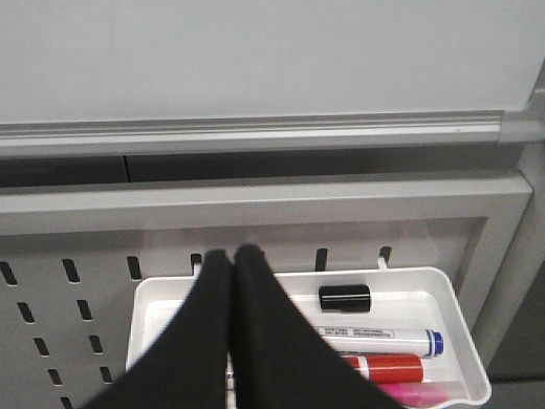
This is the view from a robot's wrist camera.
To reach the whiteboard at <136, 13>, the black cap at <344, 298> would have to move horizontally in the image, toward the left.
If the robot picked up the whiteboard at <136, 13>, it would carry it to the white tray at <414, 298> by moving it to the right in the frame.
Relative to the whiteboard at <136, 13>, the white tray at <414, 298> in camera depth is farther.
toward the black cap at <344, 298>, the camera-relative depth direction for the whiteboard at <136, 13>: farther
In this photo, the way the red marker at <378, 369> must go, left or right, to reach the whiteboard at <136, 13> is left.
The white tray at <414, 298> is the target; the vertical direction the whiteboard at <136, 13> needs to travel in the image is down.
Along the image's vertical axis, the red marker at <378, 369> is displaced from the whiteboard at <136, 13> in this direction: down.
For the red marker at <378, 369> versus the black cap at <344, 298> in the camera frame, the vertical direction is down.
